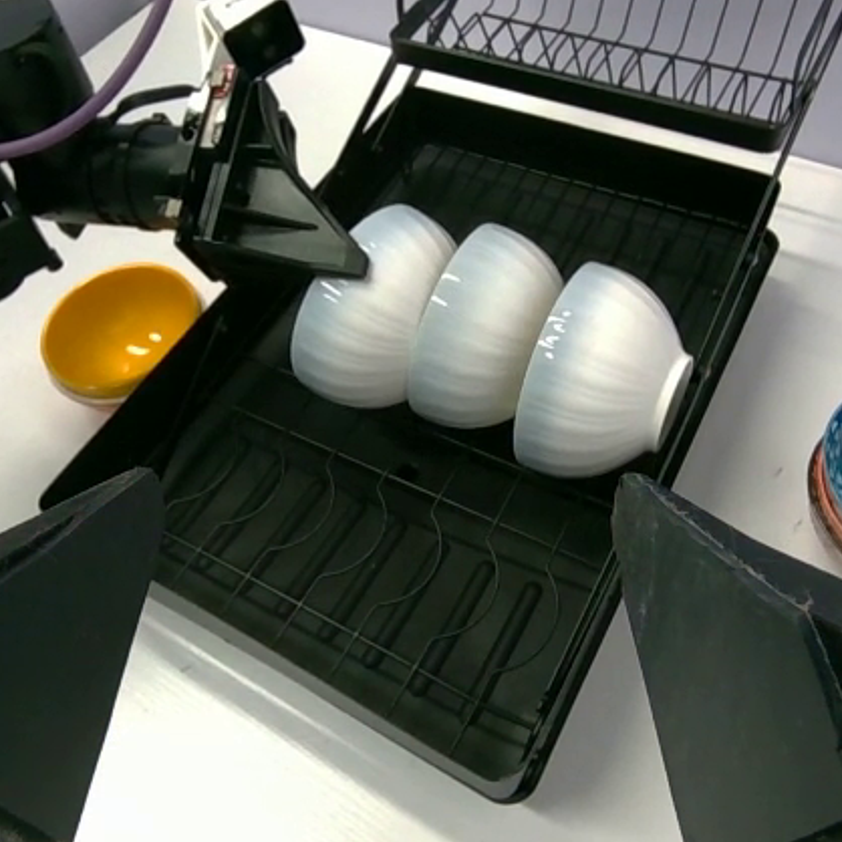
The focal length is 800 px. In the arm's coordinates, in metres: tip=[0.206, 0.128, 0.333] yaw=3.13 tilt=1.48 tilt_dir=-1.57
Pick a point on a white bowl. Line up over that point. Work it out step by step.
White bowl: at (500, 285)
Going straight down, the gripper lands at: (482, 765)
Gap right in the image ≈ 0.026 m
Gap up in the image ≈ 0.209 m
Image right, in the arm's axes = (cos(yaw), sin(yaw)) = (cos(3.13), sin(3.13)) = (-1.000, 0.012)
Image up, in the arm's axes = (-sin(yaw), cos(yaw)) = (-0.012, -1.000)
Move = gap right × image right + gap up × image up = 0.026 × (-1.000, 0.012) + 0.209 × (-0.012, -1.000) = (-0.029, -0.209) m
Target = tip + move = (0.206, 0.128) + (-0.029, -0.209) = (0.177, -0.081) m
Length of the move = √((-0.029)² + (-0.209)²) = 0.211 m
Lined up before moving (within 0.02 m)? 0.211 ≥ 0.02, so no
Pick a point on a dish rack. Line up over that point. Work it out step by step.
Dish rack: at (428, 581)
Going straight down, the gripper lands at: (482, 765)
Gap right in the image ≈ -0.028 m
Gap up in the image ≈ 0.100 m
Image right, in the arm's axes = (cos(yaw), sin(yaw)) = (cos(3.13), sin(3.13)) = (-1.000, 0.012)
Image up, in the arm's axes = (-sin(yaw), cos(yaw)) = (-0.012, -1.000)
Move = gap right × image right + gap up × image up = -0.028 × (-1.000, 0.012) + 0.100 × (-0.012, -1.000) = (0.027, -0.100) m
Target = tip + move = (0.206, 0.128) + (0.027, -0.100) = (0.233, 0.028) m
Length of the move = √(0.027² + (-0.100)²) = 0.104 m
Lined up before moving (within 0.02 m)? 0.104 ≥ 0.02, so no
